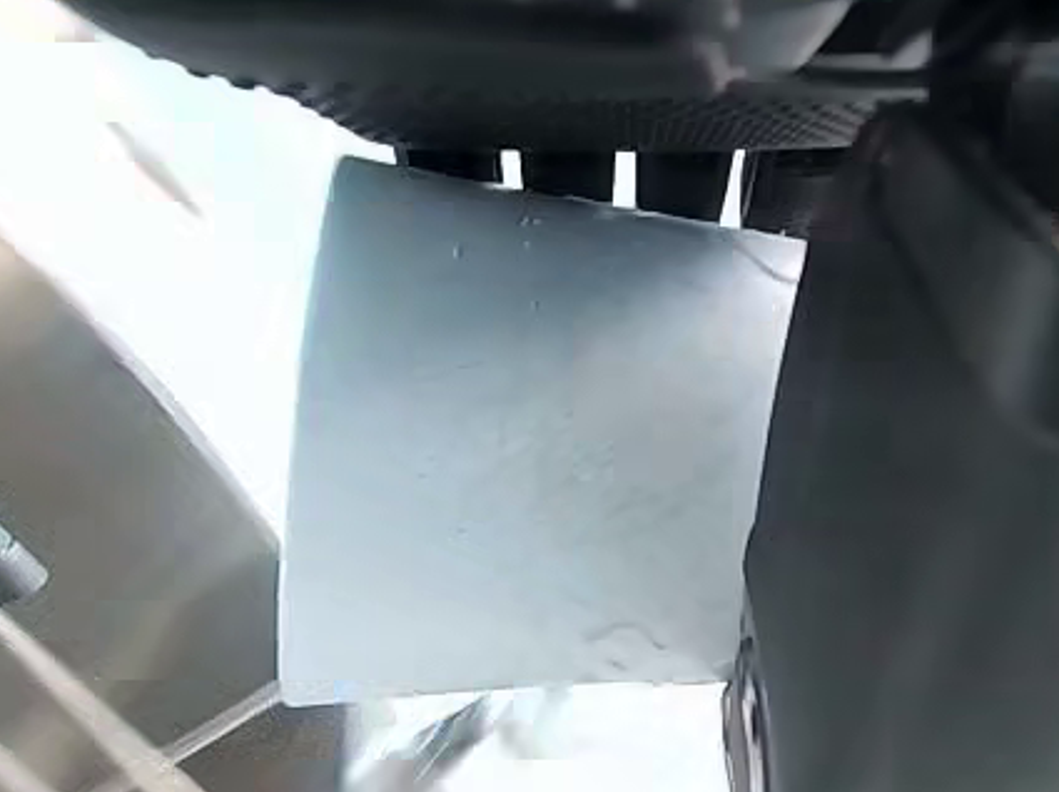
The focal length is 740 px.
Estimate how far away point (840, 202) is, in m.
0.056
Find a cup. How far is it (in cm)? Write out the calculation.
Location: (527, 447)
Edge pixels: (483, 687), (569, 199)
Size in the image = √((569 - 483)² + (687 - 199)²) = 496 px
Physical size ≈ 5.8 cm
Distance = focal length × physical size / size in the image = 740 × 5.8 / 496 = 8.7 cm
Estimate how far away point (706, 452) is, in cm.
8.5
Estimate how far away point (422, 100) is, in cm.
6.4
